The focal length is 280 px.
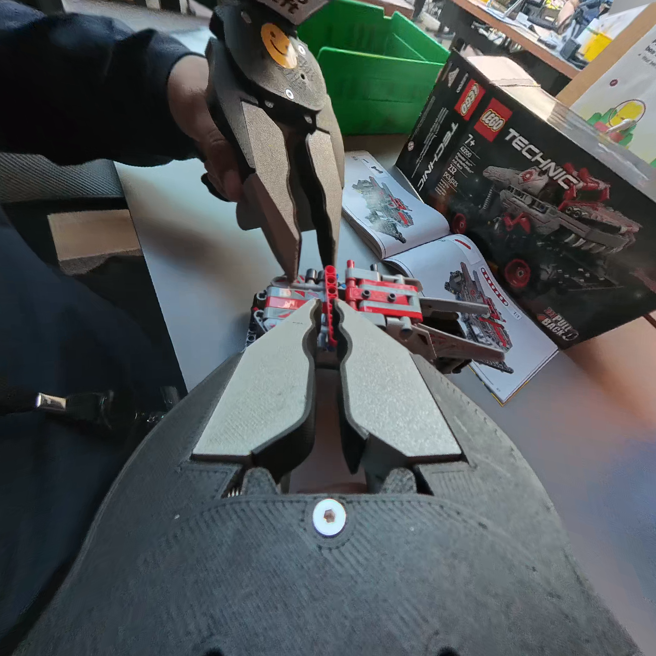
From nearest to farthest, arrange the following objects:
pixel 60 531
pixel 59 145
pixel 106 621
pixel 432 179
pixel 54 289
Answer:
1. pixel 106 621
2. pixel 60 531
3. pixel 54 289
4. pixel 59 145
5. pixel 432 179

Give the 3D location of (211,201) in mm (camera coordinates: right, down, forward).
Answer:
(-126, -137, 298)

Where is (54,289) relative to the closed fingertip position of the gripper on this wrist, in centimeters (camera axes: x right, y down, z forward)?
(-18.2, -1.1, 3.0)

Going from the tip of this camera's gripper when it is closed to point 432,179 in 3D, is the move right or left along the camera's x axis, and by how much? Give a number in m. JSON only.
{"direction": "right", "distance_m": 0.145}

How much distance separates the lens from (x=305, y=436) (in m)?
0.07

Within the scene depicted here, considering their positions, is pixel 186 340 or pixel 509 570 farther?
pixel 186 340

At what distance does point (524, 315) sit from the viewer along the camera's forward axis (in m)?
0.33

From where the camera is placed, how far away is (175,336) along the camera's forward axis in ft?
0.71

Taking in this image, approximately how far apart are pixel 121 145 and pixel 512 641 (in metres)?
0.34

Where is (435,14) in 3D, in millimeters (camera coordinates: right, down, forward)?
(1432, -4185, 3678)

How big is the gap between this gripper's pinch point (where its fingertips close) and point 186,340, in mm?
130

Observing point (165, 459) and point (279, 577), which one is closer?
point (279, 577)

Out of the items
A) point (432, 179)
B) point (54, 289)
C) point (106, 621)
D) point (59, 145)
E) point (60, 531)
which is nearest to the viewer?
point (106, 621)

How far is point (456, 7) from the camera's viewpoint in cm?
161.4

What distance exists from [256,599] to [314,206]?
0.20m

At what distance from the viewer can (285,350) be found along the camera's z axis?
9.7 cm

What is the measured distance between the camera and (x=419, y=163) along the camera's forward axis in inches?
15.46

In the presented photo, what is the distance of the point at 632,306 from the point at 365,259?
255 millimetres

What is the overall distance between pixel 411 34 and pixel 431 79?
0.16m

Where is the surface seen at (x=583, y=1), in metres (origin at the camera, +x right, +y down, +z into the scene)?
(1.376, -1.761, 1.485)

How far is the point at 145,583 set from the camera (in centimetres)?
4.2

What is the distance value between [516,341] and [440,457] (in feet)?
1.00

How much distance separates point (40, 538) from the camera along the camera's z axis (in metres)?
0.13

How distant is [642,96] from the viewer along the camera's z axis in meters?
0.31

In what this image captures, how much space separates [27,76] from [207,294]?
0.20m

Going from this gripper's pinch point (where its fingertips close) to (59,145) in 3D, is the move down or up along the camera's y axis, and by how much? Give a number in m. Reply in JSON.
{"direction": "up", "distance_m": 0.143}

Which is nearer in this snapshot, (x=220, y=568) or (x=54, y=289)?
(x=220, y=568)
